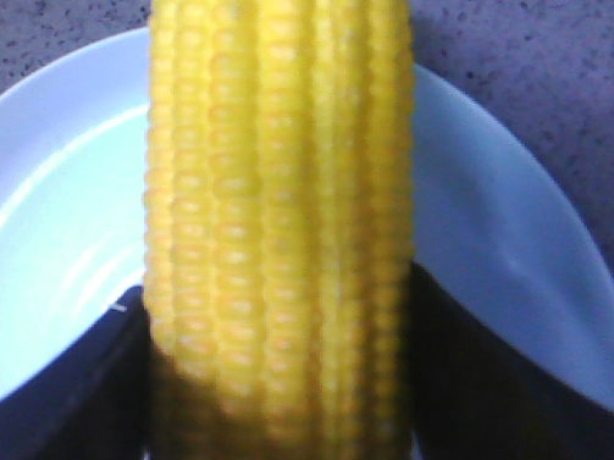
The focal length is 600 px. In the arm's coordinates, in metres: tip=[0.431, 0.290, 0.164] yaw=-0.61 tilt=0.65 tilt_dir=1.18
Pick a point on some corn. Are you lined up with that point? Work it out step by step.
Corn: at (277, 194)
Where the gripper would land if lowered vertically: (285, 326)
Error right in the image ≈ 0.003 m
Error up in the image ≈ 0.019 m
Image right, in the arm's axes = (cos(yaw), sin(yaw)) = (cos(-0.61), sin(-0.61)) = (0.820, -0.573)
Image up, in the arm's axes = (-sin(yaw), cos(yaw)) = (0.573, 0.820)
Move = error right × image right + error up × image up = 0.003 × (0.820, -0.573) + 0.019 × (0.573, 0.820) = (0.013, 0.014) m
New position = tip + move = (0.431, 0.290) + (0.013, 0.014) = (0.444, 0.304) m
Length of the move = √(0.013² + 0.014²) = 0.019 m
Lined up (within 0.02 m)? 0.019 < 0.02, so yes
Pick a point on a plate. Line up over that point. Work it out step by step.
Plate: at (14, 239)
Where the gripper would land if lowered vertically: (285, 326)
Error right in the image ≈ -0.080 m
Error up in the image ≈ 0.025 m
Image right, in the arm's axes = (cos(yaw), sin(yaw)) = (cos(-0.61), sin(-0.61)) = (0.820, -0.573)
Image up, in the arm's axes = (-sin(yaw), cos(yaw)) = (0.573, 0.820)
Move = error right × image right + error up × image up = -0.080 × (0.820, -0.573) + 0.025 × (0.573, 0.820) = (-0.051, 0.066) m
New position = tip + move = (0.431, 0.290) + (-0.051, 0.066) = (0.380, 0.356) m
Length of the move = √((-0.051)² + 0.066²) = 0.083 m
Lined up already (within 0.02 m)? 0.083 ≥ 0.02, so no
